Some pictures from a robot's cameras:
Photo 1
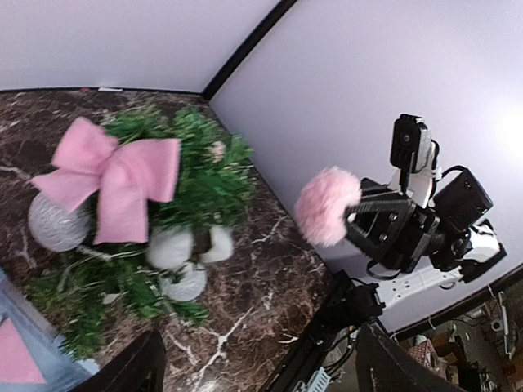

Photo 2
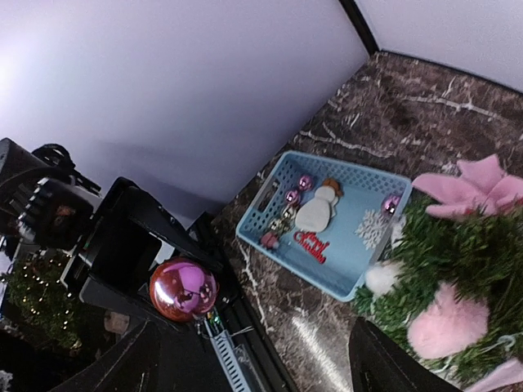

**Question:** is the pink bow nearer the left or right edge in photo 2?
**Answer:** Right.

